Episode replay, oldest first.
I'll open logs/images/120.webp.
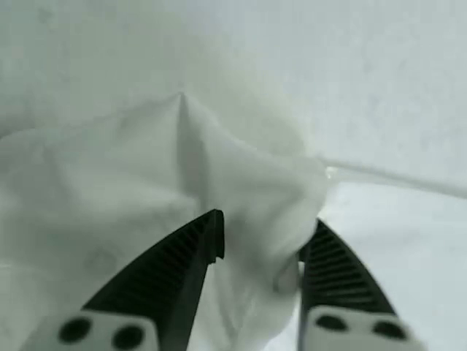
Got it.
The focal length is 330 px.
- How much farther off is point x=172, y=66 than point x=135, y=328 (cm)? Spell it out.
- Seven centimetres
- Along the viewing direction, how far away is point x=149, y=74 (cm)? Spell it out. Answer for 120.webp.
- Fifteen centimetres
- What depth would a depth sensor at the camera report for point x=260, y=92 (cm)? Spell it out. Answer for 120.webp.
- Fifteen centimetres
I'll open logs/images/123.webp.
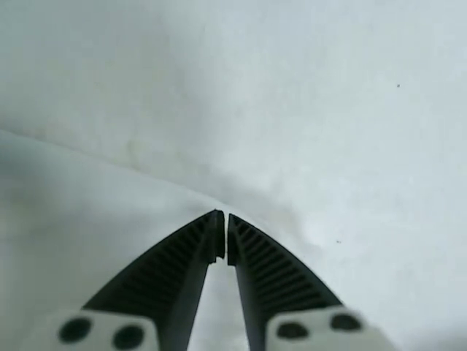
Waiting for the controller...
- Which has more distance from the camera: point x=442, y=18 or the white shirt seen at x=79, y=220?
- The white shirt seen at x=79, y=220
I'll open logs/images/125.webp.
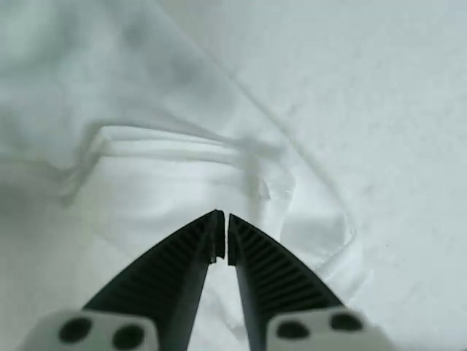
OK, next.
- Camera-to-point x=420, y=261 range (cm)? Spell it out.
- Twenty-two centimetres
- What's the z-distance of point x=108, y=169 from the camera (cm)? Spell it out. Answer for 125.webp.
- Nineteen centimetres
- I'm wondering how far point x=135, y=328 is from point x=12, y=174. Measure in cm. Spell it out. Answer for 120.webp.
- Twelve centimetres
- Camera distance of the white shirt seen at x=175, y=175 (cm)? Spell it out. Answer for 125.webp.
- Twenty centimetres
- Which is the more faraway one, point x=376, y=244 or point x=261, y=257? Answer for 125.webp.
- Point x=376, y=244
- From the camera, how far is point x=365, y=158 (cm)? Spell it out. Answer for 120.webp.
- Fifteen centimetres
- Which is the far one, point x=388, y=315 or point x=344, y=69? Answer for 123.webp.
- Point x=388, y=315
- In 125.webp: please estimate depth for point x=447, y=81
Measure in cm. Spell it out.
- Nineteen centimetres
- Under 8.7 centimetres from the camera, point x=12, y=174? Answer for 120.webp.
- No
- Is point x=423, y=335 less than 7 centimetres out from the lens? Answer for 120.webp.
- No
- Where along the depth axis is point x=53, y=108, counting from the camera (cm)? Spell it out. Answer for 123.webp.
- Fifteen centimetres
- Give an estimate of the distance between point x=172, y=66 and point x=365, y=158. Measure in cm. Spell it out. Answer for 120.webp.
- Ten centimetres
